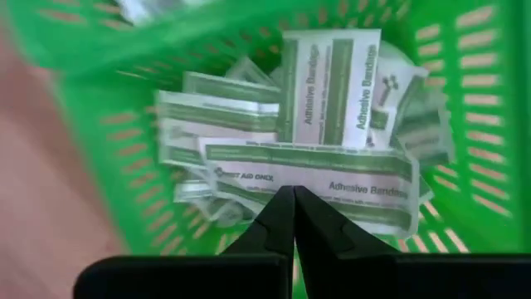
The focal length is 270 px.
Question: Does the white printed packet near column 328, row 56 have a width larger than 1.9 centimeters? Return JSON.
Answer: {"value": true}

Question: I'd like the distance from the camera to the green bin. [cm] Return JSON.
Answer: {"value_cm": 9}

